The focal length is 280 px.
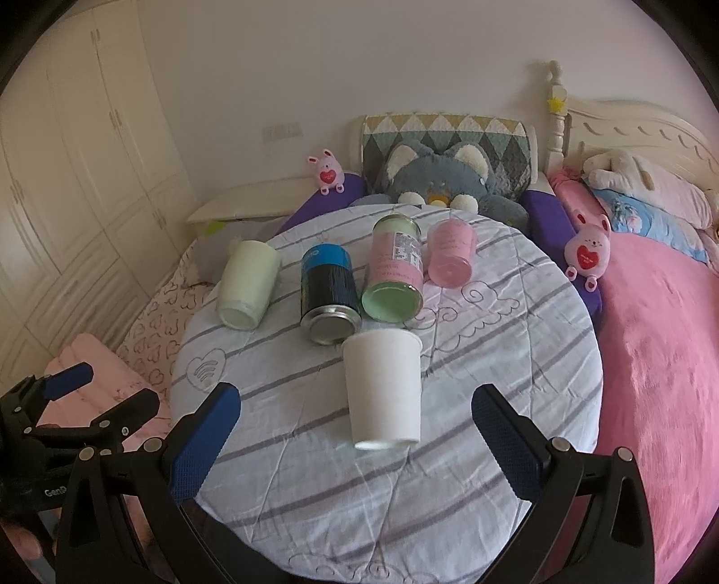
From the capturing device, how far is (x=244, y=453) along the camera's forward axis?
22.7 cm

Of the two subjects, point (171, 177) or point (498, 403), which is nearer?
point (498, 403)

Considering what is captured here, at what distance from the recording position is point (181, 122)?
129.0 centimetres

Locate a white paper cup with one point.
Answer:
[384,389]

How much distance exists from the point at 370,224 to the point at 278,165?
4.098 feet

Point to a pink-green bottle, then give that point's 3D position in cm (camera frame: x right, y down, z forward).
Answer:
(396,274), at (4.1, -3.3, 27.6)

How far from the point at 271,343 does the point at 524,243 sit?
393mm

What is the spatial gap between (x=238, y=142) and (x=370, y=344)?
5.494 feet

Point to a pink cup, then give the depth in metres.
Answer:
(450,261), 0.305 metres

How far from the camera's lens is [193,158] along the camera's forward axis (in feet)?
4.927

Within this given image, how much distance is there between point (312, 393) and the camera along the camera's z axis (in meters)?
0.265

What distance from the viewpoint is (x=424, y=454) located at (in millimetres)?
204

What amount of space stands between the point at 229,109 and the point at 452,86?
47.51 inches

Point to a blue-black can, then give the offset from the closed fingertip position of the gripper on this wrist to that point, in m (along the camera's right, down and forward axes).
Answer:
(328, 294), offset (-0.027, -0.050, 0.148)

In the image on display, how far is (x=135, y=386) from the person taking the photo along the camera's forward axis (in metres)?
0.619

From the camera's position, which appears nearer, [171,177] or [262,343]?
[262,343]

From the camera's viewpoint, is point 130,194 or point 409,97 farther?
point 130,194

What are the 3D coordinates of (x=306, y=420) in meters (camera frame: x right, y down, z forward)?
(-0.046, 0.107, 0.246)

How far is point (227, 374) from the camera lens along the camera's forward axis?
0.295 m

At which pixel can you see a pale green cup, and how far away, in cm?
(247, 285), 31.9 cm

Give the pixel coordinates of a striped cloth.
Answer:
[494, 360]

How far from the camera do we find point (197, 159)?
150.1 cm

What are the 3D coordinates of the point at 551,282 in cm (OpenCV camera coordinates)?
(26.2, -3.4, 30.3)
